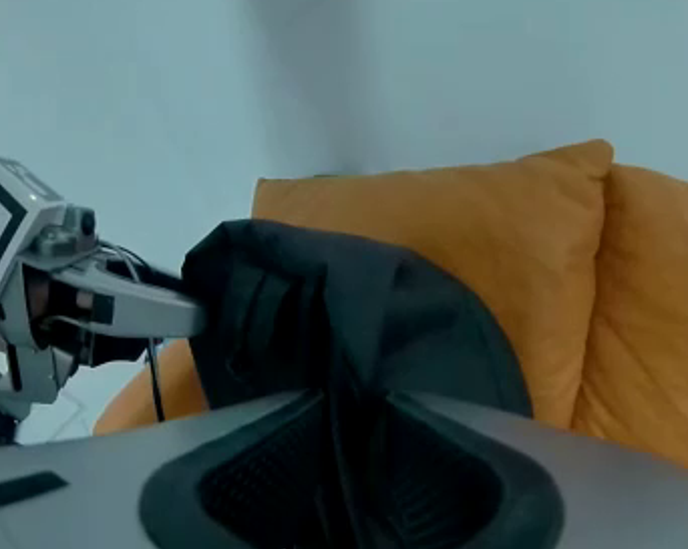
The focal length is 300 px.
> Which of the spot at [604, 29] and the spot at [318, 57] is at the greater distance from the camera?
A: the spot at [604, 29]
B: the spot at [318, 57]
B
> distance from camera to the spot at [336, 109]?
A: 63.9cm
B: 42.4cm
B
> What depth does the camera see the spot at [447, 133] at?
A: 58.5cm
B: 33.8cm
C: 19.6cm
D: 101.0cm
B
> From the camera's point of view, which is nearer: the spot at [172, 306] or the spot at [115, 123]?
A: the spot at [115, 123]
B: the spot at [172, 306]
B
> Straight-line distance, the spot at [318, 57] to the spot at [172, 306]?
A: 39.0cm
B: 27.0cm
A
> If you measured straight from the spot at [115, 123] to the spot at [447, 133] with a ruler, what would you get?
A: 46.1cm
B: 207.2cm
C: 97.7cm
C
